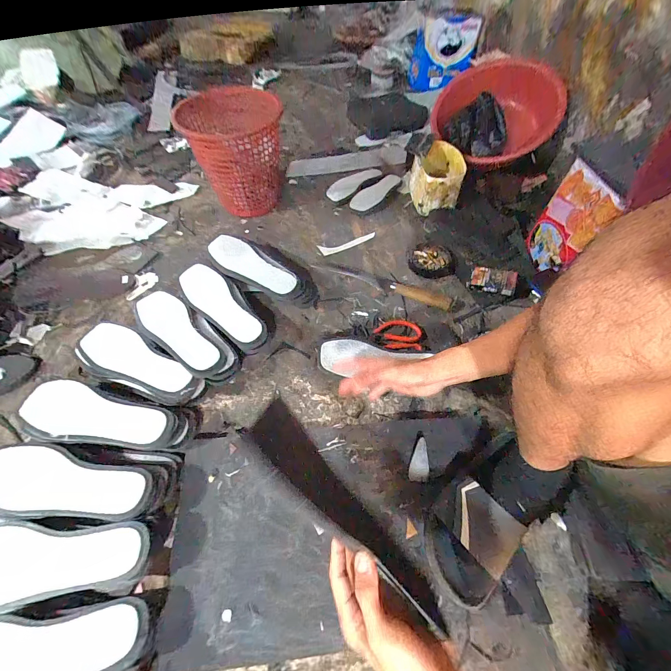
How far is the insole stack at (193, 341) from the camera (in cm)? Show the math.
Opposite edges: (142, 298), (232, 374)
True span ≈ 24.2 cm
Span in the image = √((232 - 142)² + (374 - 298)²) = 118 px
Focal length ≈ 300 px
Depth = focal length · true span / span in the image = 300 · 24.2 / 118 = 61.5 cm
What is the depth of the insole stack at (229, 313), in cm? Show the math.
Opposite edges: (187, 269), (263, 345)
True span ≈ 23.3 cm
Span in the image = √((263 - 187)² + (345 - 269)²) = 107 px
Depth = focal length · true span / span in the image = 300 · 23.3 / 107 = 65.3 cm
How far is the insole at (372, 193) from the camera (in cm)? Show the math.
Opposite edges: (351, 209), (400, 177)
True span ≈ 17.8 cm
Span in the image = √((400 - 351)² + (209 - 177)²) = 59 px
Depth = focal length · true span / span in the image = 300 · 17.8 / 59 = 90.5 cm
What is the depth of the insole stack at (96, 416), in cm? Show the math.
Opposite edges: (18, 409), (194, 425)
True span ≈ 30.3 cm
Span in the image = √((194 - 18)² + (425 - 409)²) = 177 px
Depth = focal length · true span / span in the image = 300 · 30.3 / 177 = 51.4 cm
